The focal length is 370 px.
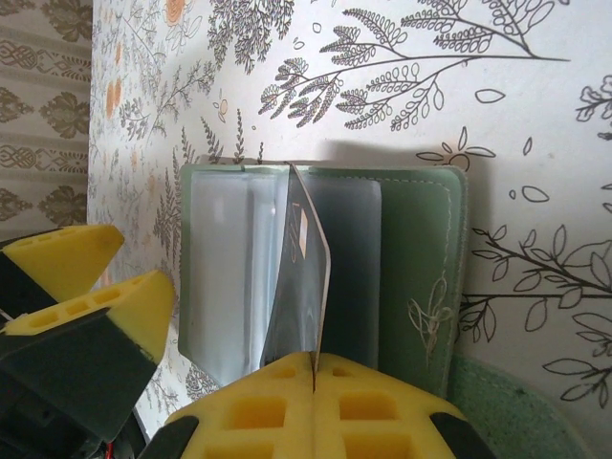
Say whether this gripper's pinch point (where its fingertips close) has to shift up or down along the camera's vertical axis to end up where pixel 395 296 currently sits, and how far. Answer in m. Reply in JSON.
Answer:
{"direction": "up", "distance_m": 0.018}

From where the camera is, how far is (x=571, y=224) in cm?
6.8

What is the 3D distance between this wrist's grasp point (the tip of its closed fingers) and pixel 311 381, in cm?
1.9

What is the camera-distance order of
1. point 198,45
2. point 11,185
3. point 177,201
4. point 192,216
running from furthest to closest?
point 11,185, point 177,201, point 198,45, point 192,216

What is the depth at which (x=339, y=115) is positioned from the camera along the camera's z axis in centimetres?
11.7

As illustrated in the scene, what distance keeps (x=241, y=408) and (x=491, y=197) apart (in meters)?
0.067

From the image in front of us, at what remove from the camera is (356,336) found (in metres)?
0.103

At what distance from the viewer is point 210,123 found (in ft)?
0.638

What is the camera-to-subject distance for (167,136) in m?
0.248

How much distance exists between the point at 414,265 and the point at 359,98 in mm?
52

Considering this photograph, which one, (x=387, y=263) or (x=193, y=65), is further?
(x=193, y=65)

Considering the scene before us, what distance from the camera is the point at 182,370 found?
22.9 centimetres

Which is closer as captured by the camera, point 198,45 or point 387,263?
point 387,263

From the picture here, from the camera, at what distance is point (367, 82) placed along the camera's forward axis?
0.108 metres

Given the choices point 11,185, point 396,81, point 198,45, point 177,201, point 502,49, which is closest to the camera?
point 502,49

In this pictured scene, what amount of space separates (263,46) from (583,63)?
119mm

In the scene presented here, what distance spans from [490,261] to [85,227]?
252 millimetres

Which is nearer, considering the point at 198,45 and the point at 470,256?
the point at 470,256

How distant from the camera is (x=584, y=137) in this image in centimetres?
6.6

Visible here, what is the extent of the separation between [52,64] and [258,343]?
0.603 meters

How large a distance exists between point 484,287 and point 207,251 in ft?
0.420

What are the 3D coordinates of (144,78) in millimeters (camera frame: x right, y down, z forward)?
(-131, -120, 295)

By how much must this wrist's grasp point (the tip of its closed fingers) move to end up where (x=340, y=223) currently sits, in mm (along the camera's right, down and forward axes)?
(8, -37, 13)

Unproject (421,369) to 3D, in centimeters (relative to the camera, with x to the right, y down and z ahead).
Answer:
(2.7, 3.4, 8.9)

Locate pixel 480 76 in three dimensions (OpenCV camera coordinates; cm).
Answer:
(3.8, -3.3, 8.1)

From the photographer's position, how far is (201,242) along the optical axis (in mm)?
179

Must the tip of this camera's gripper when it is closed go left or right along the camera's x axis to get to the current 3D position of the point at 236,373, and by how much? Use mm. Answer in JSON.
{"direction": "left", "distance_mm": 32}
